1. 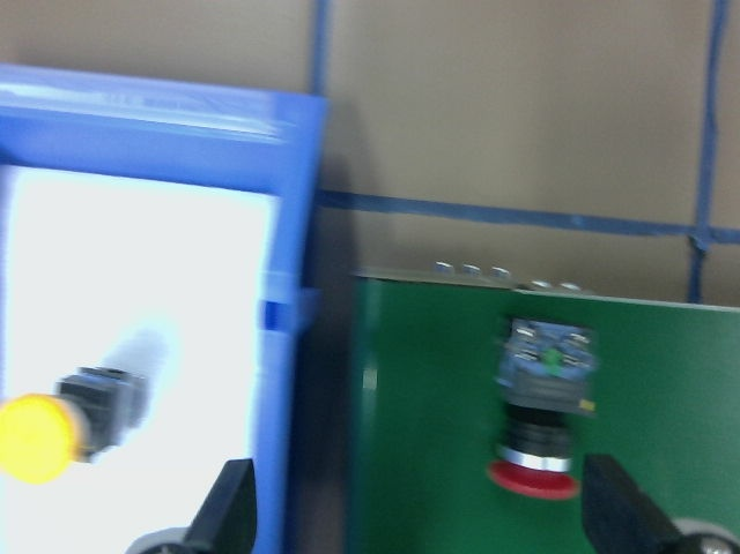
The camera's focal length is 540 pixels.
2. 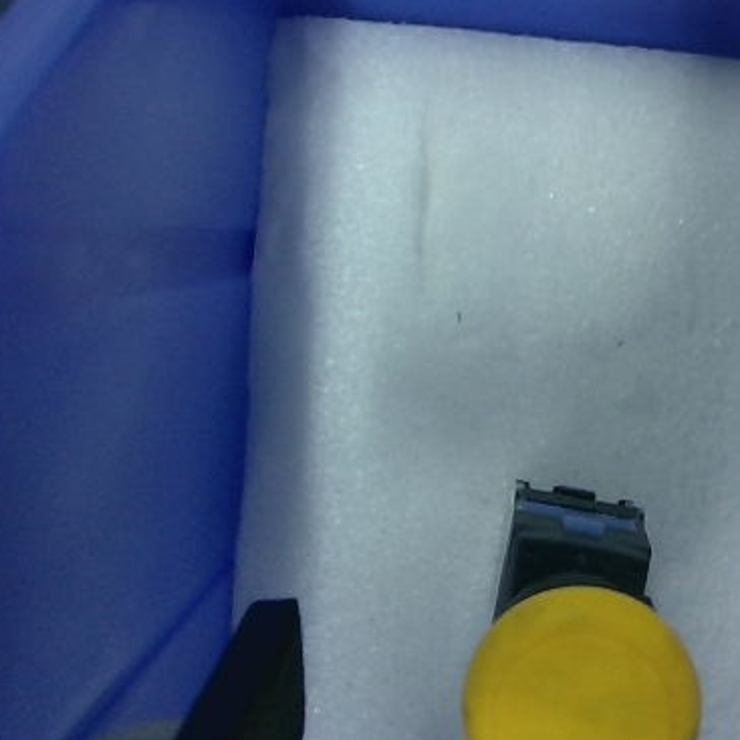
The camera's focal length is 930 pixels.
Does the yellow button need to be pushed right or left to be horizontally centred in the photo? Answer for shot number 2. left
